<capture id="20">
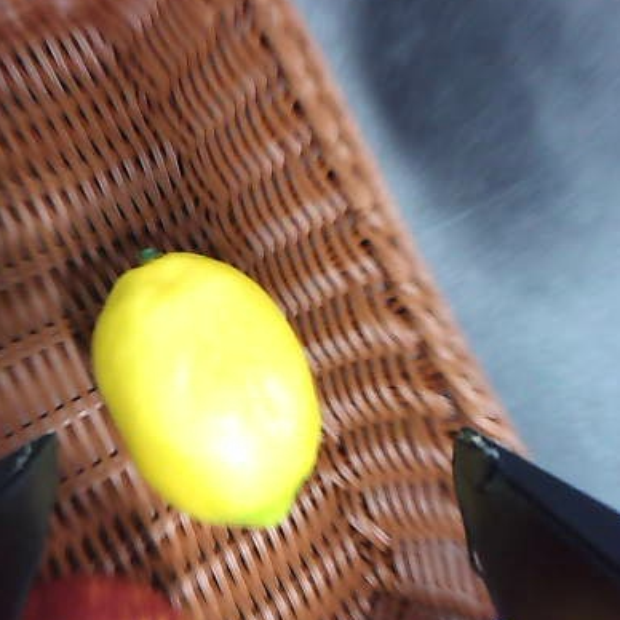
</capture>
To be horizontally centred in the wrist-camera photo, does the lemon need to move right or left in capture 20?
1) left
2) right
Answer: 2
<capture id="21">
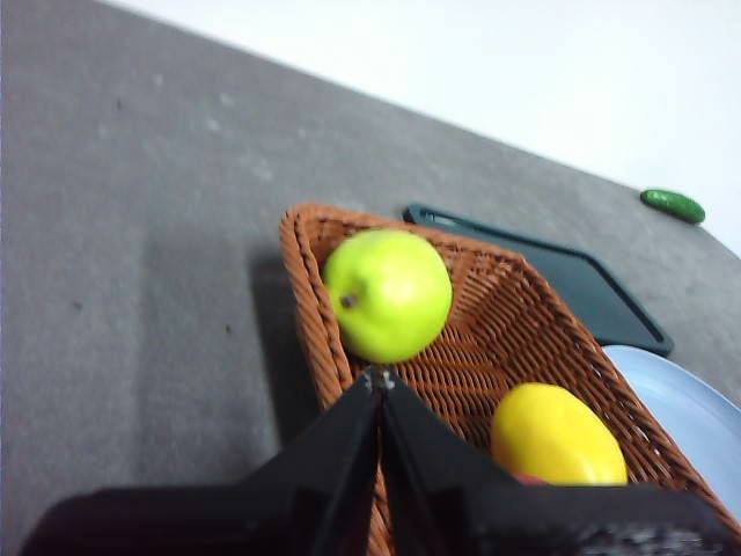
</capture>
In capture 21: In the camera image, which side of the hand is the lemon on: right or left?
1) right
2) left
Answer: 1
